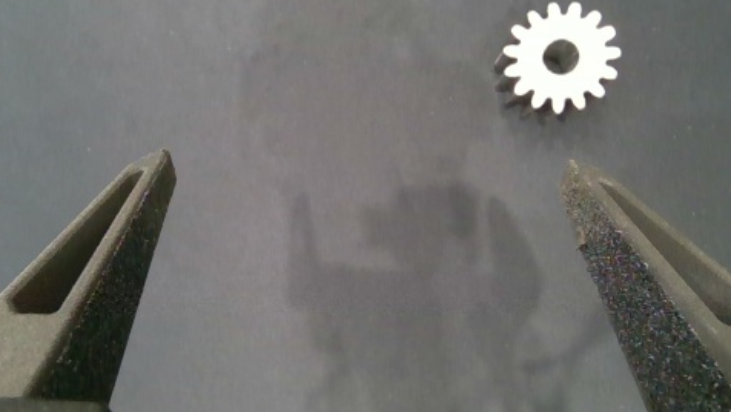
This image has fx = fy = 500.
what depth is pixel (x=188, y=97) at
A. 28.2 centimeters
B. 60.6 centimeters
A
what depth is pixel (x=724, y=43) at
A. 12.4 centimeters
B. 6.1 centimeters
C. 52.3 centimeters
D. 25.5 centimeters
D
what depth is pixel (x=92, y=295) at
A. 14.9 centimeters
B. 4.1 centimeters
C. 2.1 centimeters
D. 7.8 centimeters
D
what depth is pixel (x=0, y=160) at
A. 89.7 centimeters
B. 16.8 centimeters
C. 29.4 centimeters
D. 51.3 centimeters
C
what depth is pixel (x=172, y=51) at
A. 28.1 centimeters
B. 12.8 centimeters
A
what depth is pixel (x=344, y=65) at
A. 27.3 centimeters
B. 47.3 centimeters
A
